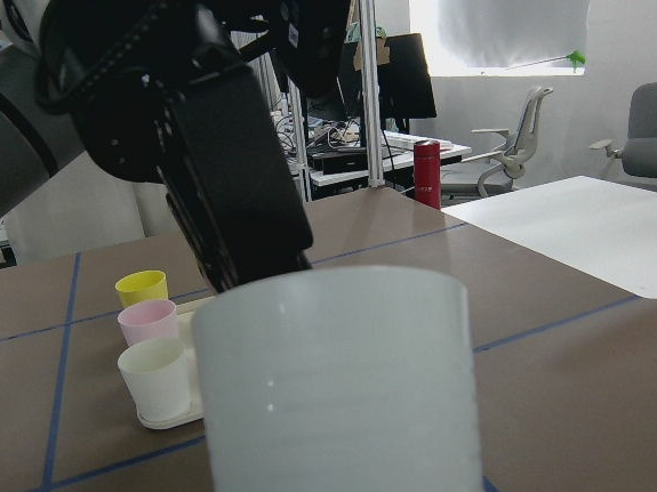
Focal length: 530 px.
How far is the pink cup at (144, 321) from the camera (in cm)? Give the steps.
Physical span ≈ 7.2 cm
Edge pixels: (120, 326), (176, 316)
Span in the image = √((176 − 120)² + (326 − 316)²) = 57 px
Distance = focal length × physical span / span in the image = 530 × 7.2 / 57 = 66.9 cm
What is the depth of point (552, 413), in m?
0.55
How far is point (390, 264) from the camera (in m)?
0.96
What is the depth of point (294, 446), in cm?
13.4
